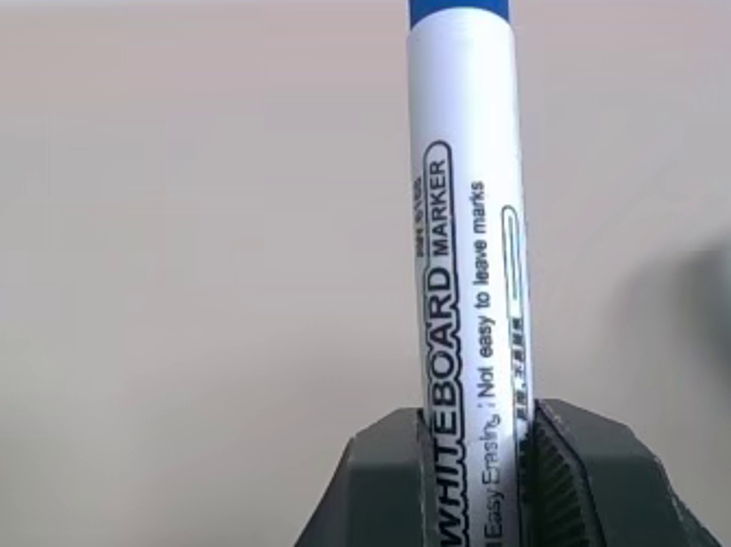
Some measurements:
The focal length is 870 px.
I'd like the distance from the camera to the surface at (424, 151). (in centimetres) The camera is 10.1 cm from the surface at (424, 151).
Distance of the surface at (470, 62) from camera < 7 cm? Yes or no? No
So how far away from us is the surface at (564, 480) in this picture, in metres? Somewhere near 0.077 m.
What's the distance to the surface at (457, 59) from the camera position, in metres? Maybe 0.102 m.
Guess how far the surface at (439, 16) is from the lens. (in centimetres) Close to 10.4 cm.
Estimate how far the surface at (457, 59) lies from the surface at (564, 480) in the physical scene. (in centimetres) Somewhere around 5.1 cm.
